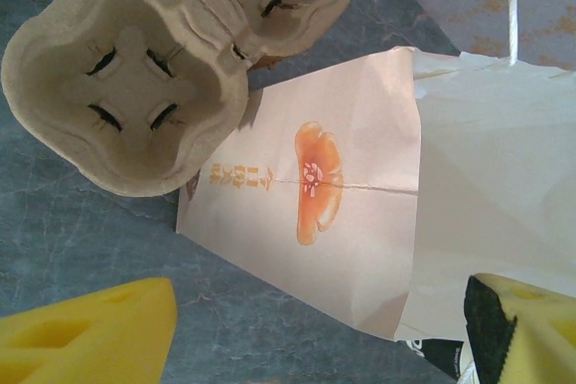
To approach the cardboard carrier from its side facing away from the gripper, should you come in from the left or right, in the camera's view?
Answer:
left
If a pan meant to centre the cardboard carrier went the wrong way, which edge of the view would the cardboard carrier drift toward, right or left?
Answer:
left
